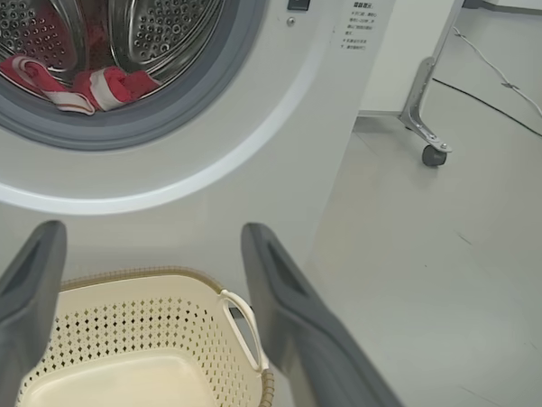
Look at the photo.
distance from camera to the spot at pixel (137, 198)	48 cm
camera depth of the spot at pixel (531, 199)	118 cm
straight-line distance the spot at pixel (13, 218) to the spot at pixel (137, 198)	14 cm
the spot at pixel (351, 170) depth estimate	112 cm
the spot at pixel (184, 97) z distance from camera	43 cm
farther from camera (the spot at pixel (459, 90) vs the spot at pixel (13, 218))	the spot at pixel (459, 90)
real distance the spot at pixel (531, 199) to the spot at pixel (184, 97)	101 cm
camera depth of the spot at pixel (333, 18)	43 cm
